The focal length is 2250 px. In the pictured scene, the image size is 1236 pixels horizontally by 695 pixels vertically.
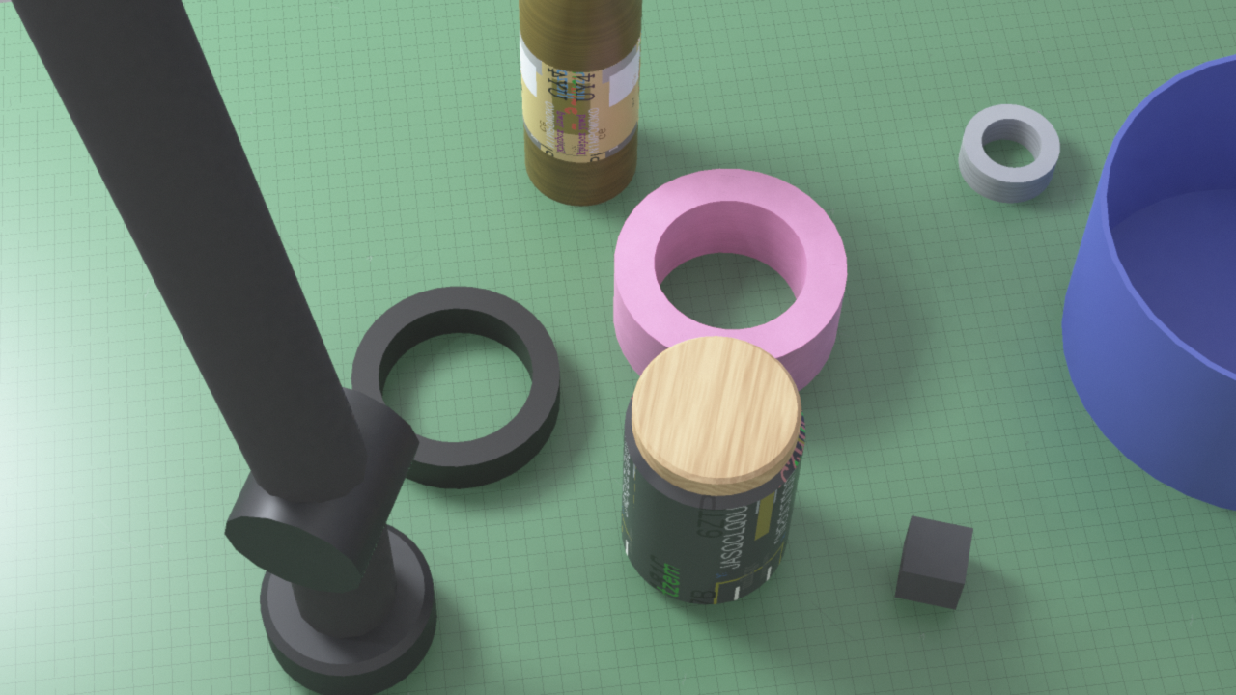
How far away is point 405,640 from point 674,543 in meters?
0.13

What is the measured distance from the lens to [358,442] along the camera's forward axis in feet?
2.99

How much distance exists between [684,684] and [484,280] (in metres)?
0.24

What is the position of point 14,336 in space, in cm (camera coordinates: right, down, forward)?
(-30.7, -0.6, 114.2)

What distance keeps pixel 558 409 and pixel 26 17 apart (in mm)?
490

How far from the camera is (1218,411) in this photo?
1.03 meters

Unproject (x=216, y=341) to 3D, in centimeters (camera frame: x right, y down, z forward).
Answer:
(-14.4, -0.2, 80.7)

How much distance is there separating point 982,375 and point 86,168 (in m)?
0.48

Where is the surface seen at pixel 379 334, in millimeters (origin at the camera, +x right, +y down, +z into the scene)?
(-118, -6, 1117)

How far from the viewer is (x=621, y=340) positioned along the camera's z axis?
113.5 centimetres

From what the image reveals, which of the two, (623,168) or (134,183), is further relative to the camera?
(623,168)

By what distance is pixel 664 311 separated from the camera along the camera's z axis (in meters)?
1.10

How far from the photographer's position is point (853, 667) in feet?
3.46

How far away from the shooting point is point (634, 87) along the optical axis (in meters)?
1.13

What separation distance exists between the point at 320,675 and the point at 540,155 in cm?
30.1

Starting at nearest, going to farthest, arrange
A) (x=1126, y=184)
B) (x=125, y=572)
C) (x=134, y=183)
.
1. (x=134, y=183)
2. (x=125, y=572)
3. (x=1126, y=184)

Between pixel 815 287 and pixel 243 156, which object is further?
pixel 815 287

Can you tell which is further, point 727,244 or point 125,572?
point 727,244

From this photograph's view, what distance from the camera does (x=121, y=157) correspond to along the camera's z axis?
718mm

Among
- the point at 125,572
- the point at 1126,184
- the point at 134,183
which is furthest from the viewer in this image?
the point at 1126,184

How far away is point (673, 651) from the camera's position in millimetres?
1058

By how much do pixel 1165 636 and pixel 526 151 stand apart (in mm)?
406

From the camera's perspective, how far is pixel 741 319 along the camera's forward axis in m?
1.15
